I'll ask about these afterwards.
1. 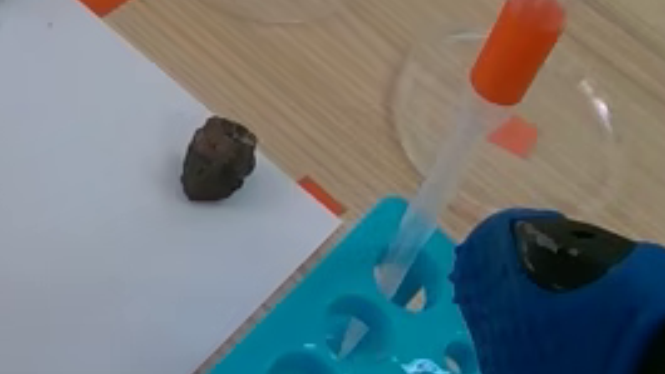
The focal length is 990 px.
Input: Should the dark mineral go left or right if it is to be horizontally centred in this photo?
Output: Right
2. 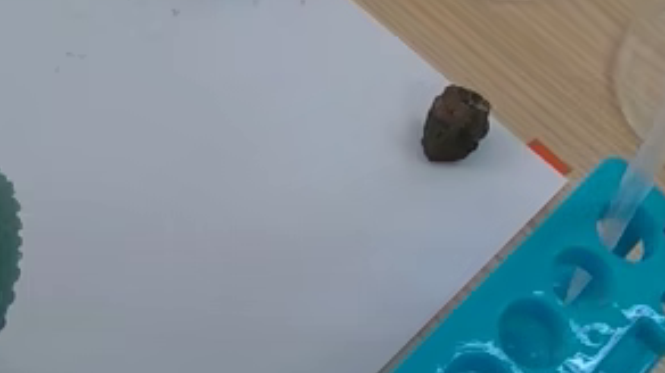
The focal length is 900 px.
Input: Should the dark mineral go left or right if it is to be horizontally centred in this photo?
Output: Left
